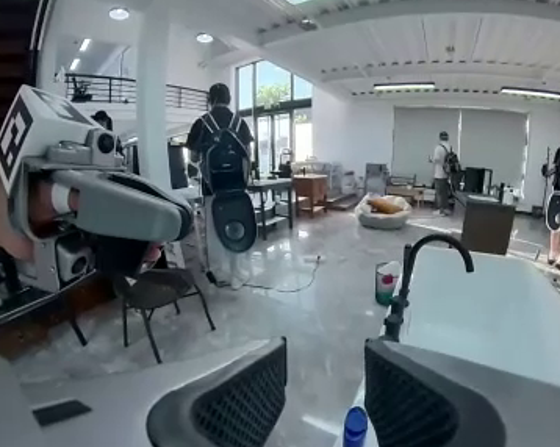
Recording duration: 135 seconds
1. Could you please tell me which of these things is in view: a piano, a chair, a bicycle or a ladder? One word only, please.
Chair
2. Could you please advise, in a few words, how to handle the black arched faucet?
Gently, without forcing its neck.
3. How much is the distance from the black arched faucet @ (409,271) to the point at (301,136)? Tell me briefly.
Around 5.46m.
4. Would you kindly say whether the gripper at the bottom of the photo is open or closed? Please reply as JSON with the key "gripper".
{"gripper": "open"}
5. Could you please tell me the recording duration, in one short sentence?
The recording duration is 135 seconds.
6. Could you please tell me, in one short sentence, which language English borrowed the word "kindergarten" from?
English borrowed it from German.
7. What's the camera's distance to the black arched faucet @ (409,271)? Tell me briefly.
That's 0.67m.
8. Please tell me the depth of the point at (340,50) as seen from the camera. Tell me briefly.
3.26m from the camera.
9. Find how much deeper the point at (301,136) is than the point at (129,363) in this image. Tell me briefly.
My estimate is 4.39m.
